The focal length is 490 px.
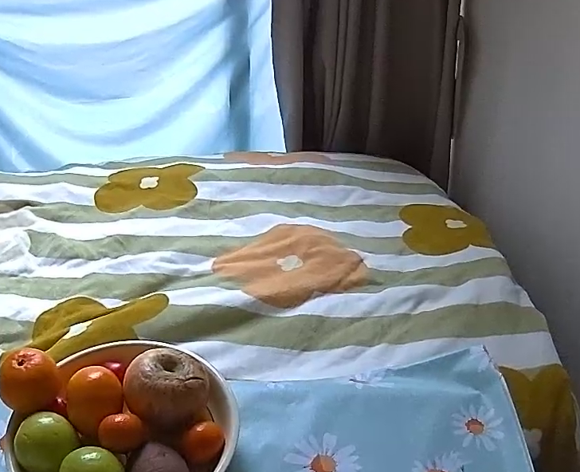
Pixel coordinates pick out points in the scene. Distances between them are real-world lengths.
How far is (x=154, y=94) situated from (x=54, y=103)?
13.39 inches

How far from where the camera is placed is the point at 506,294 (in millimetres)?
824

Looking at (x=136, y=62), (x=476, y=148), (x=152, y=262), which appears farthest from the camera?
(x=136, y=62)

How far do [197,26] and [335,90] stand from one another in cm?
47.8

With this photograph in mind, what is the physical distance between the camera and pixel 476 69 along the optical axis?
1296mm

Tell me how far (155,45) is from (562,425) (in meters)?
1.48

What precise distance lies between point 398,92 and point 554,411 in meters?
1.10

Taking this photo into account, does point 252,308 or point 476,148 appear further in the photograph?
point 476,148

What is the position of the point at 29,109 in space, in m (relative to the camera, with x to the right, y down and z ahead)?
(-0.861, -0.475, 1.474)

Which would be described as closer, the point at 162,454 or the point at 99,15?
the point at 162,454

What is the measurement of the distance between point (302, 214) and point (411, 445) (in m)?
0.75

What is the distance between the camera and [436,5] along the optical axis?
1.32 metres

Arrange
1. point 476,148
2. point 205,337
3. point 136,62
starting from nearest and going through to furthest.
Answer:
1. point 205,337
2. point 476,148
3. point 136,62

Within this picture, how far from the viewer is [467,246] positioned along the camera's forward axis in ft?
3.24

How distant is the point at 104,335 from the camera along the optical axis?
719 millimetres

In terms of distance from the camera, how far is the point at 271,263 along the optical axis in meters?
0.93

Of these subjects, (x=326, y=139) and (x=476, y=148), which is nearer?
(x=476, y=148)

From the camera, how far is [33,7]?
1.32 meters

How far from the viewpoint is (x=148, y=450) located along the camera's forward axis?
32.7cm

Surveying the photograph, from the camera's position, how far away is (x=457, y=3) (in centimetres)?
128.7

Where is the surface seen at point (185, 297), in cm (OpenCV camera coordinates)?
(-17.7, 10.3, 81.3)

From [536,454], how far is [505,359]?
0.510ft

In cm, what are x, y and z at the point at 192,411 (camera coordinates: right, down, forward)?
(-7.6, 13.6, 35.9)
